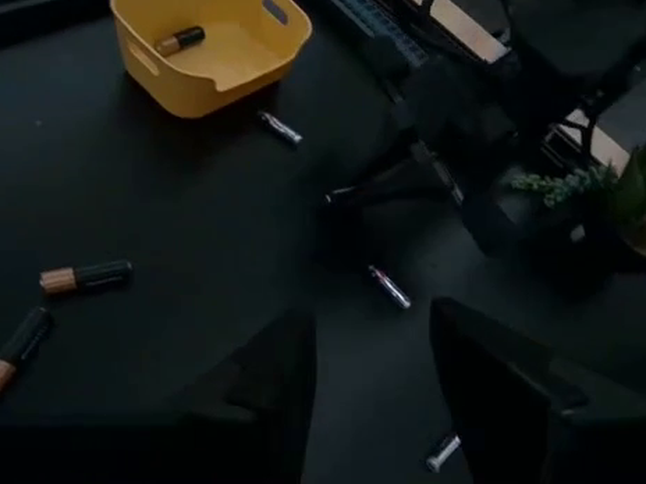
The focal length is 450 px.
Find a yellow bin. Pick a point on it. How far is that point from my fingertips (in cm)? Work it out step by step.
Where the fingertips would meet: at (373, 315), depth ≈ 11.0 cm
Yellow bin: at (252, 20), depth ≈ 43.8 cm
Forward = object depth − fingertip depth = 43.8 − 11.0 = 32.8 cm
Right of the fingertips ≈ -8.8 cm
Down from the fingertips ≈ -23.1 cm
Total distance = √(forward² + right² + down²) = √(32.8² + (-8.8)² + (-23.1)²) = 41.1 cm
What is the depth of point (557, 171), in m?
0.528
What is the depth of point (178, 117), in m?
0.376
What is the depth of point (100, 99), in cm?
35.6
